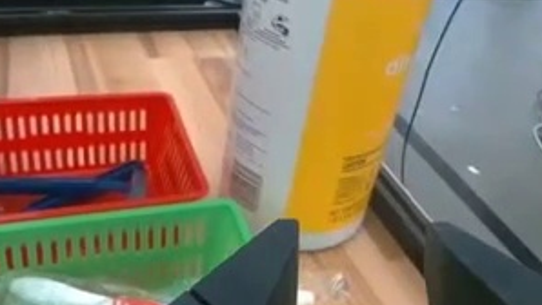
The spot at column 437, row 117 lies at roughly 2.23 m from the camera.
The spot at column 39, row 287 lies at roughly 0.29 m from the camera.
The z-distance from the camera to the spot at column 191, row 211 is 0.33 m.
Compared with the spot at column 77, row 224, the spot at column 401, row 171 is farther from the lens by 1.60 m.
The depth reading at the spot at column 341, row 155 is 0.35 m.
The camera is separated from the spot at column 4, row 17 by 0.56 m.
